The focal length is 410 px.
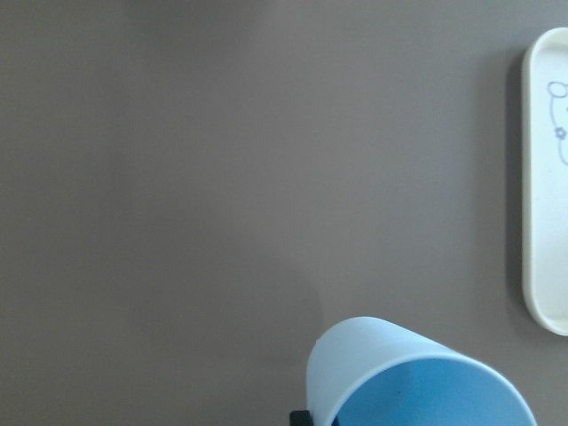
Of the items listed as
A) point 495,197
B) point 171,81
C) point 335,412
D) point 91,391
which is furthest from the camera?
point 495,197

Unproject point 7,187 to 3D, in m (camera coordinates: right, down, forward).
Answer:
(-0.149, -0.015, 0.222)

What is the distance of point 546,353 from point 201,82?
301mm

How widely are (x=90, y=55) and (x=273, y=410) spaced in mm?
233

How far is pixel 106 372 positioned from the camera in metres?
0.226

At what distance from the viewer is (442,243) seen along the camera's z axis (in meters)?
0.281

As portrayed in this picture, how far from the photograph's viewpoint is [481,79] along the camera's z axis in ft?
0.975

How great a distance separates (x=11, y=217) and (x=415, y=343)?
0.712 ft

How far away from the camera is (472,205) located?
288 mm

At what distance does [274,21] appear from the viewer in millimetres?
264

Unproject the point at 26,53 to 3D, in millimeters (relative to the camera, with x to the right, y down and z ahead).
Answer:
(-143, -90, 228)

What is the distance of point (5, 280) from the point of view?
218 millimetres

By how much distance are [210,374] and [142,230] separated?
9.2cm

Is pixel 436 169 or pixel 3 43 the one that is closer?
pixel 3 43

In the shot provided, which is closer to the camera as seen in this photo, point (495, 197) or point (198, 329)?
point (198, 329)

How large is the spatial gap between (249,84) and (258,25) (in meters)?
0.039

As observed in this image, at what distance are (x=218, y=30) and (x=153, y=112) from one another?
6.6cm

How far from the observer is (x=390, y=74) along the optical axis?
280 millimetres

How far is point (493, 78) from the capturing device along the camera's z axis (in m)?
0.300

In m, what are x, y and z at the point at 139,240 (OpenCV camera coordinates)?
(-0.082, 0.014, 0.235)

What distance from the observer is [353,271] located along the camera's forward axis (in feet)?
0.867

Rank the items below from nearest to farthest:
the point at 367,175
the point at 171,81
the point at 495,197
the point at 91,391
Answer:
the point at 91,391 → the point at 171,81 → the point at 367,175 → the point at 495,197
